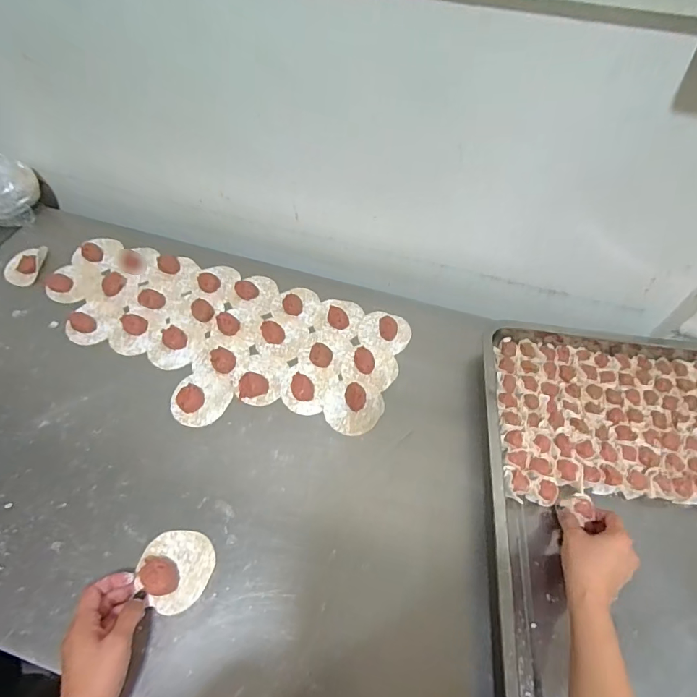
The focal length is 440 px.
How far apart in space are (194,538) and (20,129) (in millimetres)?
762

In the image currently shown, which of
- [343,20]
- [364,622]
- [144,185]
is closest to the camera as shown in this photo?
[364,622]

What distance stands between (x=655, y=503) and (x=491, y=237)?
42.5 cm

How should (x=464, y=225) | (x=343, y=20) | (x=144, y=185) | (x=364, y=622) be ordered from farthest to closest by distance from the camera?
1. (x=144, y=185)
2. (x=464, y=225)
3. (x=343, y=20)
4. (x=364, y=622)

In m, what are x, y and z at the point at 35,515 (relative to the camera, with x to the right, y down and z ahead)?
(-0.375, 0.200, 0.522)

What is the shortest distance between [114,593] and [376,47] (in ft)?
2.40

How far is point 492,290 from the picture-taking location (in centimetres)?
71.9

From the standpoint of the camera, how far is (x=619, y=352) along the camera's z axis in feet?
2.14

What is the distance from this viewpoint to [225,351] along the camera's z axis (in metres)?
0.65

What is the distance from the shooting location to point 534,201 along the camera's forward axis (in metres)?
0.62

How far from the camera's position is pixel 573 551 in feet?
1.49

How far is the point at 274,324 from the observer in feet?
2.23

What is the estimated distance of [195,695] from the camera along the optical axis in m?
0.43

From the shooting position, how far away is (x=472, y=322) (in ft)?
2.38

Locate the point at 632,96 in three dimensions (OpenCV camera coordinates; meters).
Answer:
(0.318, -0.282, 0.488)

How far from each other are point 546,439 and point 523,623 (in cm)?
21.3

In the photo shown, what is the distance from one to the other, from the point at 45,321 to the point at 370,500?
560 mm

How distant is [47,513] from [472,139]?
2.407ft

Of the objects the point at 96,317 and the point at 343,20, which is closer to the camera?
the point at 343,20

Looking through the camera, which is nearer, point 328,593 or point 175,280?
point 328,593

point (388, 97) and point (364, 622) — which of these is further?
point (388, 97)

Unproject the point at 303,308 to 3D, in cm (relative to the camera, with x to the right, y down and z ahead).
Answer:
(-7.4, -6.6, 71.3)

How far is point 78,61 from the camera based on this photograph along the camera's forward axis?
0.69 m
